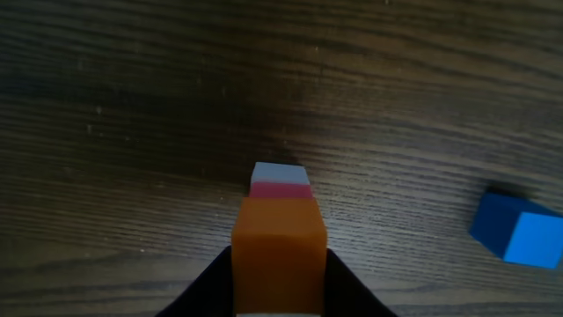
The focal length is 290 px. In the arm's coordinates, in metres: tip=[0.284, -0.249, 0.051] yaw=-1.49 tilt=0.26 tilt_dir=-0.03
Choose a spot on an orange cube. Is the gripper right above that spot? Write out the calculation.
Orange cube: pixel (279, 251)
Spot straight below the gripper: (276, 264)
Error right in the picture ≈ 0.000 m
Error up in the picture ≈ 0.013 m
Picture right, in the arm's axes = (cos(yaw), sin(yaw)) = (cos(-1.49), sin(-1.49)) = (0.081, -0.997)
Picture up, in the arm's axes = (-sin(yaw), cos(yaw)) = (0.997, 0.081)
Move = error right × picture right + error up × picture up = 0.000 × (0.081, -0.997) + 0.013 × (0.997, 0.081) = (0.013, 0.001) m
New position = tip + move = (0.284, -0.249) + (0.013, 0.001) = (0.297, -0.248) m
Length of the move = √(0.013² + 0.001²) = 0.013 m
Lined up (within 0.02 m)? 0.013 < 0.02, so yes
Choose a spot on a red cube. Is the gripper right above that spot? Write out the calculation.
Red cube: pixel (281, 190)
Spot straight below the gripper: (276, 264)
Error right in the picture ≈ 0.002 m
Error up in the picture ≈ 0.020 m
Picture right, in the arm's axes = (cos(yaw), sin(yaw)) = (cos(-1.49), sin(-1.49)) = (0.081, -0.997)
Picture up, in the arm's axes = (-sin(yaw), cos(yaw)) = (0.997, 0.081)
Move = error right × picture right + error up × picture up = 0.002 × (0.081, -0.997) + 0.020 × (0.997, 0.081) = (0.020, 0.000) m
New position = tip + move = (0.284, -0.249) + (0.020, 0.000) = (0.304, -0.249) m
Length of the move = √(0.020² + 0.000²) = 0.02000 m
Lined up (within 0.02 m)? 0.02000 ≥ 0.02, so no
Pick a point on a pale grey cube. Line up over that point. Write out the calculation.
Pale grey cube: pixel (281, 173)
Spot straight below the gripper: (276, 264)
Error right in the picture ≈ 0.002 m
Error up in the picture ≈ 0.021 m
Picture right, in the arm's axes = (cos(yaw), sin(yaw)) = (cos(-1.49), sin(-1.49)) = (0.081, -0.997)
Picture up, in the arm's axes = (-sin(yaw), cos(yaw)) = (0.997, 0.081)
Move = error right × picture right + error up × picture up = 0.002 × (0.081, -0.997) + 0.021 × (0.997, 0.081) = (0.021, 0.000) m
New position = tip + move = (0.284, -0.249) + (0.021, 0.000) = (0.305, -0.249) m
Length of the move = √(0.021² + 0.000²) = 0.021 m
Lined up already (within 0.02 m)? 0.021 ≥ 0.02, so no
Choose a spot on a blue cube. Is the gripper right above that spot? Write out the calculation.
Blue cube: pixel (519, 231)
Spot straight below the gripper: (276, 264)
Error right in the picture ≈ 0.113 m
Error up in the picture ≈ -0.001 m
Picture right, in the arm's axes = (cos(yaw), sin(yaw)) = (cos(-1.49), sin(-1.49)) = (0.081, -0.997)
Picture up, in the arm's axes = (-sin(yaw), cos(yaw)) = (0.997, 0.081)
Move = error right × picture right + error up × picture up = 0.113 × (0.081, -0.997) + (-0.001) × (0.997, 0.081) = (0.008, -0.113) m
New position = tip + move = (0.284, -0.249) + (0.008, -0.113) = (0.292, -0.362) m
Length of the move = √(0.008² + (-0.113)²) = 0.113 m
Lined up (within 0.02 m)? 0.113 ≥ 0.02, so no
